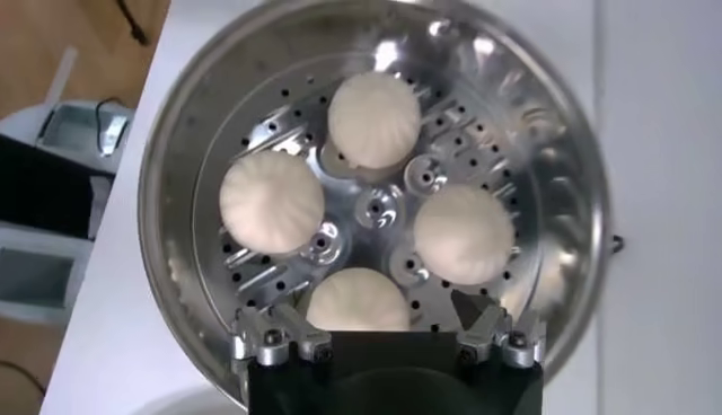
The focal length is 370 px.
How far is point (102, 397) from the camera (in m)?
0.38
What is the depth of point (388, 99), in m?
0.28
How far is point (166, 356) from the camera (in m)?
0.39
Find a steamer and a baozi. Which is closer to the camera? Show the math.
Steamer: at (168, 169), depth ≈ 23.9 cm
Baozi: at (373, 118), depth ≈ 28.1 cm
Compare the depths: 23.9 < 28.1
Answer: steamer
